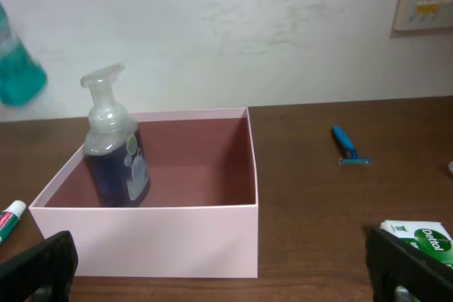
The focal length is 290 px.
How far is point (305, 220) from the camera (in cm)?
32.8
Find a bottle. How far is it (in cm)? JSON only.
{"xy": [112, 148], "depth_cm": 31.5}
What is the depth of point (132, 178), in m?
0.34
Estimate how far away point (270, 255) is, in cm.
28.9
